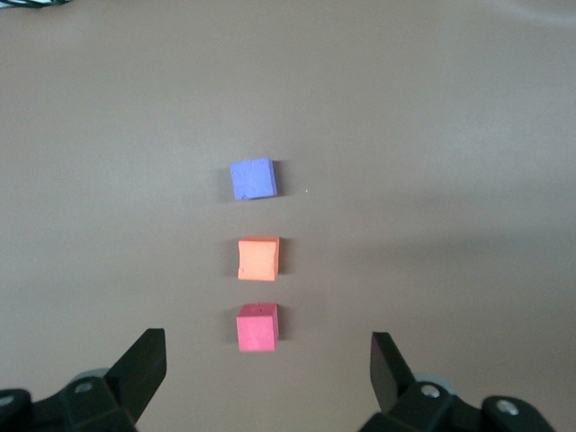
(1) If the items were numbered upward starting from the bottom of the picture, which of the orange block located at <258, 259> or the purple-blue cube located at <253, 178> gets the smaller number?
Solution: The orange block
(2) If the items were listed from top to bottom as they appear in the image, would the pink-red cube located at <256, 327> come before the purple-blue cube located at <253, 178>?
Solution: No
